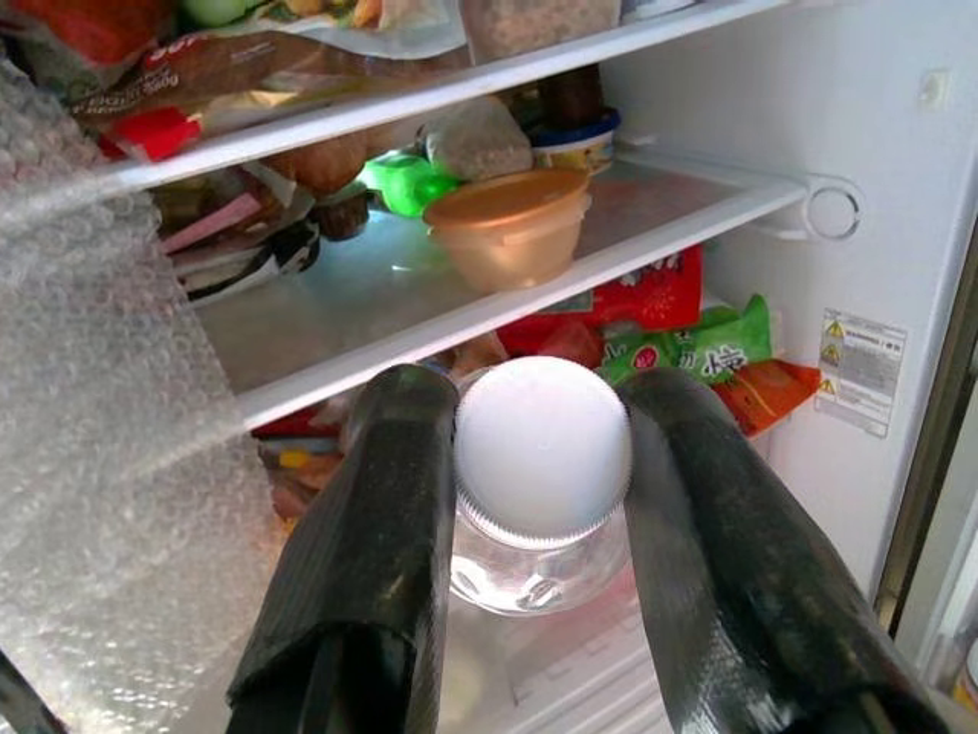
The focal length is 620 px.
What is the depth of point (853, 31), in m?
0.447
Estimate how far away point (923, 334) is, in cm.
50.3
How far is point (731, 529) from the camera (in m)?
0.062
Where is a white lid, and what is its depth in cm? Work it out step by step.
Pixel: (541, 427)
Edge pixels: (542, 357), (542, 546)
Size in pixels = 546 - 357 = 189 px
Actual size ≈ 2.8 cm
Distance = focal length × actual size / size in pixels = 620 × 2.8 / 189 = 9.2 cm
